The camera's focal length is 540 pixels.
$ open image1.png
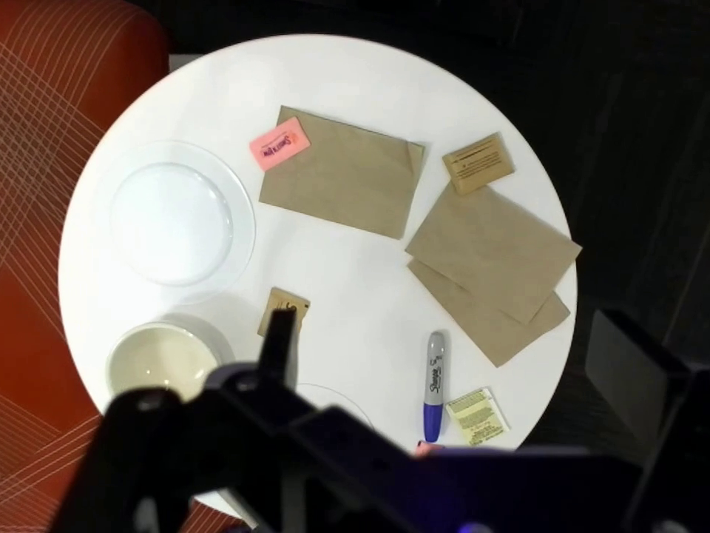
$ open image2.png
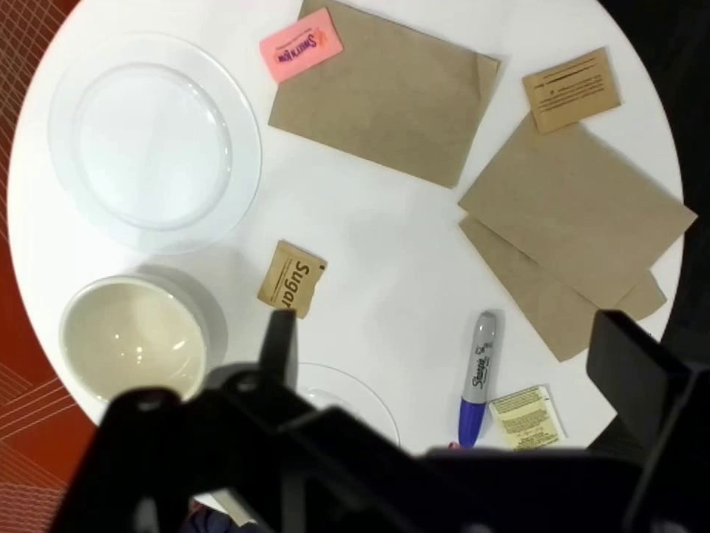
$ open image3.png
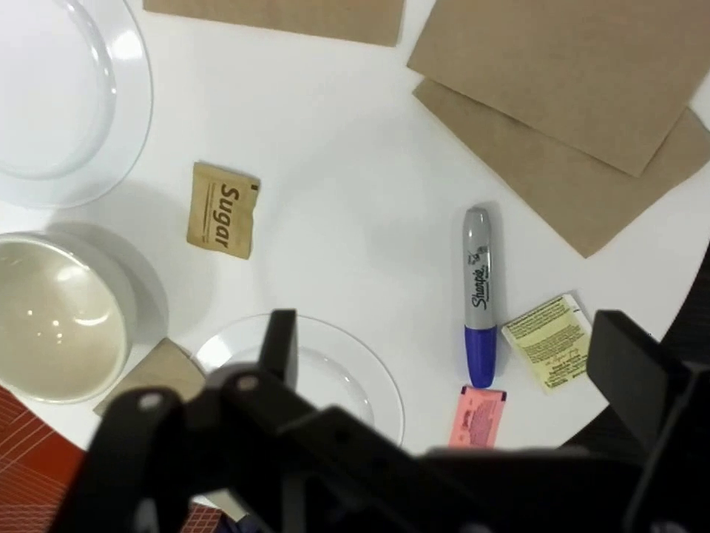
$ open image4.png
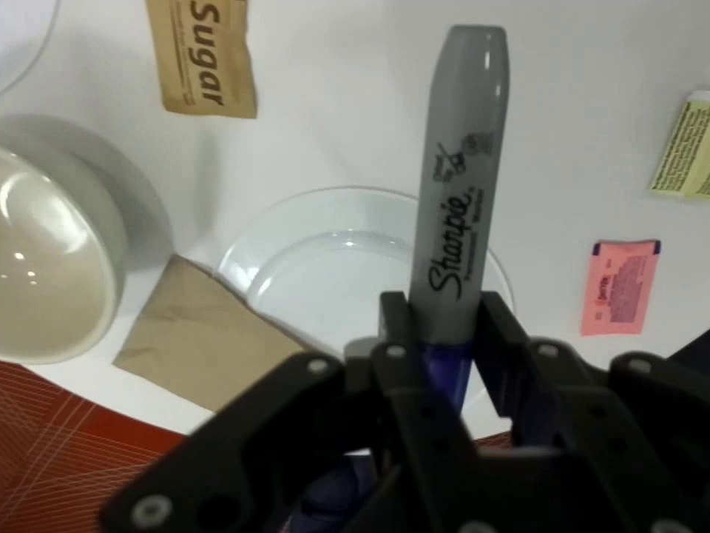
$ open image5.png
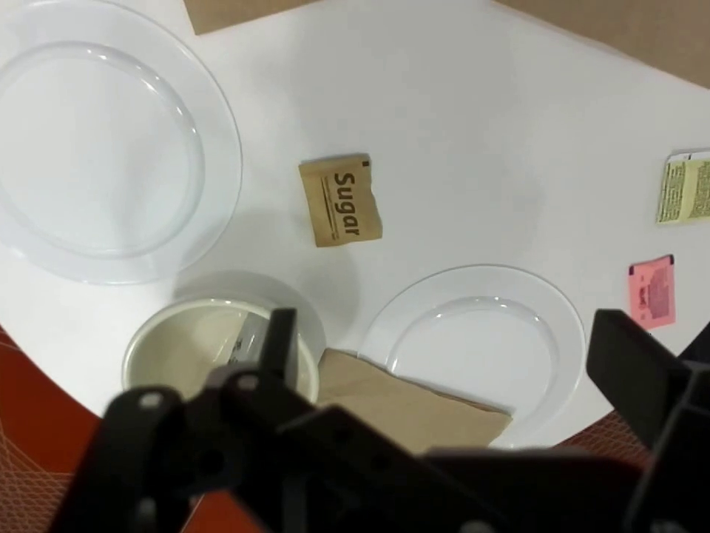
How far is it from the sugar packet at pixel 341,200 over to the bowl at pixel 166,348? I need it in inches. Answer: 6.2
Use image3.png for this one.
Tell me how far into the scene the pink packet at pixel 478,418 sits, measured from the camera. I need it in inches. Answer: 17.2
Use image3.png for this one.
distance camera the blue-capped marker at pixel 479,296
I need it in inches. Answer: 15.2
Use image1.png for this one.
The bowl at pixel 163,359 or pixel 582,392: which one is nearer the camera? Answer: bowl at pixel 163,359
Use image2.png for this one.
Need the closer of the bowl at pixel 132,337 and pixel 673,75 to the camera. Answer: bowl at pixel 132,337
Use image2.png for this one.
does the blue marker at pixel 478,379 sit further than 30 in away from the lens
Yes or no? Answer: No.
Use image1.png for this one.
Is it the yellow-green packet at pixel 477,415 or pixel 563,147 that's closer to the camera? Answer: yellow-green packet at pixel 477,415
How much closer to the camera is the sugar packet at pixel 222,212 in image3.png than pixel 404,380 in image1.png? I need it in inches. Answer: 10.5
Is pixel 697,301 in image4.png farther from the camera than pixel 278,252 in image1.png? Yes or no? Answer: No.
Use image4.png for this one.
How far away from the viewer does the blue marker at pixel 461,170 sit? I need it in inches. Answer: 5.6
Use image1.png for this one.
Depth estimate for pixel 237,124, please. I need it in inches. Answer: 23.0
